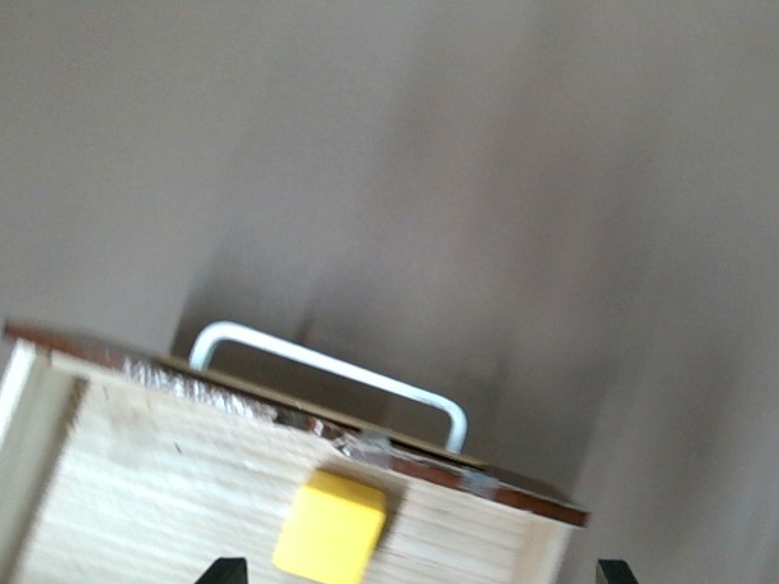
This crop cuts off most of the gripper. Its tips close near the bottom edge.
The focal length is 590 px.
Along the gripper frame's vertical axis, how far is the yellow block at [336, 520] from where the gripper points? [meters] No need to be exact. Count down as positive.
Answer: 0.05
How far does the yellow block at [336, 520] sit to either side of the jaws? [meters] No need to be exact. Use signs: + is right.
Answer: -0.06
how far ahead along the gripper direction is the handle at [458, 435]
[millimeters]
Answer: 227
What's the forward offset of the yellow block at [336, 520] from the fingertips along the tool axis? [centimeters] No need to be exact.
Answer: 17
